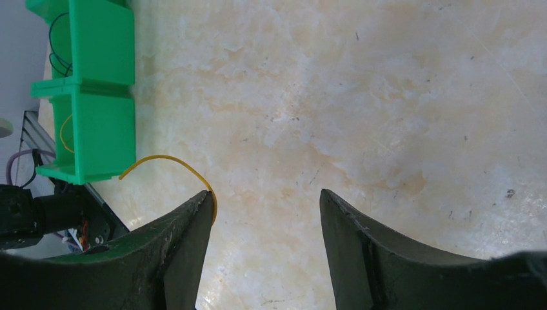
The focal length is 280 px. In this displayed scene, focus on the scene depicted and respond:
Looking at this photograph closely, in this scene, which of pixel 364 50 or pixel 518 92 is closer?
pixel 518 92

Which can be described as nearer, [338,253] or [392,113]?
[338,253]

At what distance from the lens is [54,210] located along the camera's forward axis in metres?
0.438

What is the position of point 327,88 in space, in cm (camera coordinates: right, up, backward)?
(4.7, 6.0, -24.5)

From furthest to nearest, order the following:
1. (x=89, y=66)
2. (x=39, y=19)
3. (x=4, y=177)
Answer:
(x=4, y=177) > (x=39, y=19) > (x=89, y=66)

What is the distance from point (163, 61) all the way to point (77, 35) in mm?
96

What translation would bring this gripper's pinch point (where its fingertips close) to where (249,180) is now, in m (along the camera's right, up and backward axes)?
(-0.021, -0.004, -0.147)

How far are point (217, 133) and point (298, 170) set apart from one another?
0.355 feet

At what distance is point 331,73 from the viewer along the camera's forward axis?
24.2 centimetres

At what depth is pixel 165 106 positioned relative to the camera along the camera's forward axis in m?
0.363

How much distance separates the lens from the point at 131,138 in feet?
1.303

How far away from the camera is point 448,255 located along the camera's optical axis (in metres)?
0.071

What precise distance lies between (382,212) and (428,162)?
0.052 meters

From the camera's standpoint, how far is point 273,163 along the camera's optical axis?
279 millimetres

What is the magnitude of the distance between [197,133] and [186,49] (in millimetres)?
103

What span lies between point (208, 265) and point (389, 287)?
311 mm

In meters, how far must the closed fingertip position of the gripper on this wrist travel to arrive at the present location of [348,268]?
0.062

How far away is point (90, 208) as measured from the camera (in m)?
0.469

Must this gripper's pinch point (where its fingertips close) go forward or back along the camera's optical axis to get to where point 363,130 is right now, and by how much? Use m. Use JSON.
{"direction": "forward", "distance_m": 0.082}

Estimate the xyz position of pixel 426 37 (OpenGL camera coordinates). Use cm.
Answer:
(11.1, 8.7, -20.2)

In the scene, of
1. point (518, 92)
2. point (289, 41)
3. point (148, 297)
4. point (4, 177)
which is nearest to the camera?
point (148, 297)

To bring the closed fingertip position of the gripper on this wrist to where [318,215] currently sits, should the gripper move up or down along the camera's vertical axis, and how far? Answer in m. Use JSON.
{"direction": "down", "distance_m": 0.033}

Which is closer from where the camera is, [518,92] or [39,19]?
[518,92]

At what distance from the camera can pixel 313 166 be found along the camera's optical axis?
257 millimetres

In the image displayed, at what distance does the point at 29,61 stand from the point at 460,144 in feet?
2.535

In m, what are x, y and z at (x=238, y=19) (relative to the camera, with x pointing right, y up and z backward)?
(-0.037, 0.144, -0.291)

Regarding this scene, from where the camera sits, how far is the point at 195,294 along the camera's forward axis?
4.52 inches
